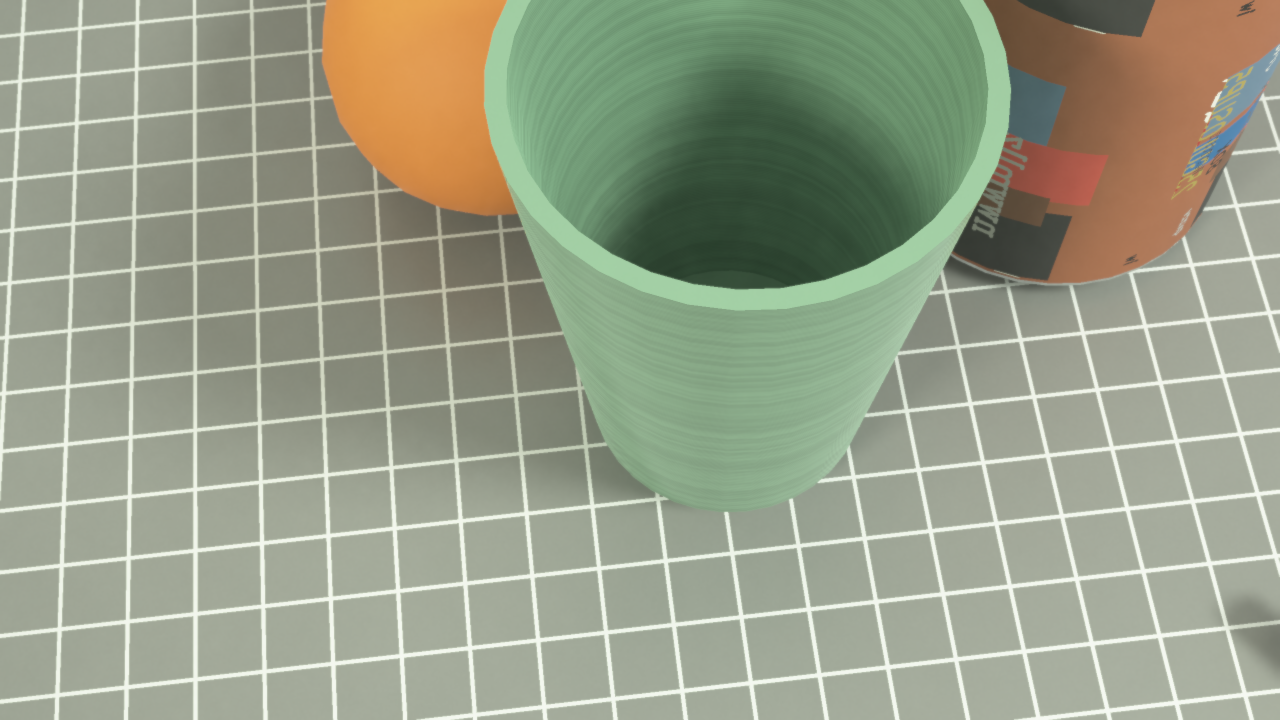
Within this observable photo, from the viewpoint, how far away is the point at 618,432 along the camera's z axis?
0.296 m

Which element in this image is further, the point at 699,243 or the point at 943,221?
the point at 699,243

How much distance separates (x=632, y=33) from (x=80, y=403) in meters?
0.128

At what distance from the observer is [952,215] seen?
0.755 ft

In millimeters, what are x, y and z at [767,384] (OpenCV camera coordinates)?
(18, 3, 251)

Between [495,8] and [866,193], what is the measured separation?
0.069m

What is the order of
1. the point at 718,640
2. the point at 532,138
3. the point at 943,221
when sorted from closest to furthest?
the point at 943,221 < the point at 532,138 < the point at 718,640

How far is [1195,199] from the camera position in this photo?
31.6cm

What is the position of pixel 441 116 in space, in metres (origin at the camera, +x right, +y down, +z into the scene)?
(-0.033, -0.041, 0.300)

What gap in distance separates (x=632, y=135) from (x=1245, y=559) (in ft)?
0.422

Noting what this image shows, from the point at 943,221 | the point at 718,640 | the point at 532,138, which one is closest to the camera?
the point at 943,221

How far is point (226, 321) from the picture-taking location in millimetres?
333

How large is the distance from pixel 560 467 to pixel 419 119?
0.217 feet

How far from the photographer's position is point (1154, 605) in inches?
12.01

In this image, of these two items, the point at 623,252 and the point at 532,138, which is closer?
the point at 532,138

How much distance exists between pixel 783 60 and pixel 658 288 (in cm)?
7.1

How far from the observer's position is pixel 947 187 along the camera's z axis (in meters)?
0.256

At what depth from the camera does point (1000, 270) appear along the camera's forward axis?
1.074 ft

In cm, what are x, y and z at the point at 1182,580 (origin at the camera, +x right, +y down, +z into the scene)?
(9.3, 3.8, 30.7)

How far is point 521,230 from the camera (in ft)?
1.117

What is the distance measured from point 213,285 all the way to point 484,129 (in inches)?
2.73

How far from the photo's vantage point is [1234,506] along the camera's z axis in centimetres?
31.3

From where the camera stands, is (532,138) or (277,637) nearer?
(532,138)
